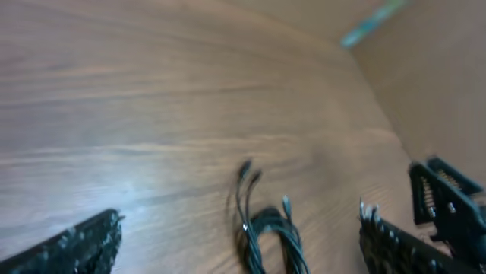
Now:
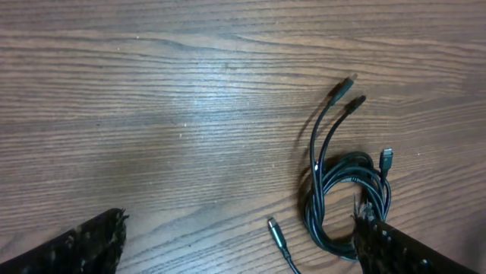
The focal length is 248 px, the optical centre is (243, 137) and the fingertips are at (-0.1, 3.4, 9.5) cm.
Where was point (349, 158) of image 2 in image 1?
[264, 213]
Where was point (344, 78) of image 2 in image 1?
[245, 161]
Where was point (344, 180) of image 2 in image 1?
[266, 231]
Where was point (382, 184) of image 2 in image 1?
[291, 226]
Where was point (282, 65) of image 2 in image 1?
[204, 158]
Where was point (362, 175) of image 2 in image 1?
[276, 222]
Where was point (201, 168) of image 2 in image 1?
[159, 244]
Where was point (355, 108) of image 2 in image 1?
[257, 179]
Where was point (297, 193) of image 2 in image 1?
[237, 250]
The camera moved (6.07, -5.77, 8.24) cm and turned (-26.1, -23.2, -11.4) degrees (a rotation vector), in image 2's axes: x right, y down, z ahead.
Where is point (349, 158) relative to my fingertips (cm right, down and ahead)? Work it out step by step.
In image 1: (264, 213)
Lens distortion: small
Without the rotation = (264, 213) rotated by (26.1, 23.2, 11.4) degrees = (367, 112)
Parallax in y = 112 - 158 = -46 px
Pixels from centre = 112 - 137 = -25 px
Depth = (focal length * move down - pixels from centre * move ahead) / parallax = (248 * (-5.77) - (-25) * 8.24) / (-46) = (-1430.96 - (-206)) / (-46) = -1224.96 / (-46) = 26.6 cm
Right of the camera = (x - centre x) * depth / focal length = (349 - 243) * 26.6 / 248 = 11.4 cm
Down from the camera = (y - centre y) * depth / focal length = (158 - 137) * 26.6 / 248 = 2.3 cm
Offset = (right, down, depth) - fingertips = (11.4, 2.3, 26.6) - (-0.1, 3.4, 9.5) = (11.5, -1.1, 17.1) cm
If I closed now, would that point be between the fingertips? no
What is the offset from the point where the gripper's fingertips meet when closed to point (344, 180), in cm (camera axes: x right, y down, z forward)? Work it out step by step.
In image 1: (266, 231)
Lens distortion: small
Without the rotation = (266, 231) rotated by (26.1, 23.2, 11.4) degrees = (363, 130)
Parallax in y = 130 - 180 = -50 px
Pixels from centre = 130 - 137 = -7 px
Depth = (focal length * move down - pixels from centre * move ahead) / parallax = (248 * (-5.77) - (-7) * 8.24) / (-50) = (-1430.96 - (-57.68)) / (-50) = -1373.28 / (-50) = 27.5 cm
Right of the camera = (x - centre x) * depth / focal length = (344 - 243) * 27.5 / 248 = 11.2 cm
Down from the camera = (y - centre y) * depth / focal length = (180 - 137) * 27.5 / 248 = 4.8 cm
Offset = (right, down, depth) - fingertips = (11.2, 4.8, 27.5) - (-0.1, 3.4, 9.5) = (11.3, 1.4, 18.0) cm
If I closed now, would that point be between the fingertips? no
